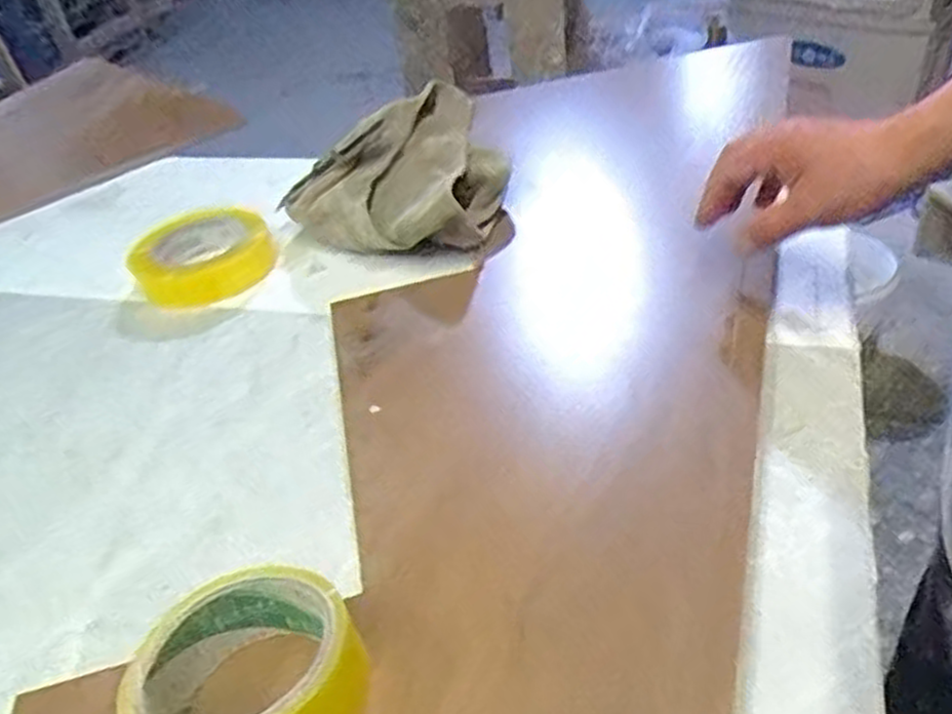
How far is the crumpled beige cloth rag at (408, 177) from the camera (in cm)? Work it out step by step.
Edge pixels: (277, 207), (502, 207)
Physical size ≈ 20.4 cm
Apparent size = 502 − 277 = 225 px
Focal length ≈ 800 px
Distance = focal length × physical size ÷ apparent size = 800 × 20.4 ÷ 225 = 72.5 cm
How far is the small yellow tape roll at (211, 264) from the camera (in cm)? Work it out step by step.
Edge pixels: (126, 257), (278, 257)
Physical size ≈ 13.6 cm
Apparent size = 278 − 126 = 152 px
Distance = focal length × physical size ÷ apparent size = 800 × 13.6 ÷ 152 = 71.6 cm
